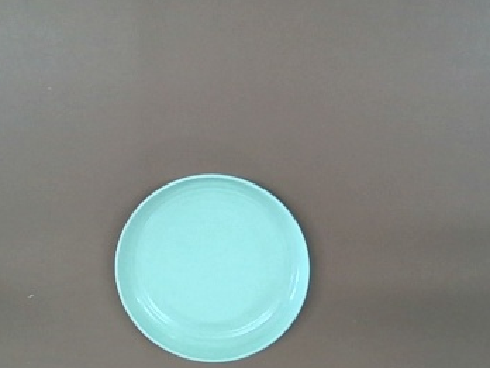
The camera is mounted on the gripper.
Could a parallel gripper set to 0.1 metres close around the pale mint-green round plate at pixel 213,251? Answer: no
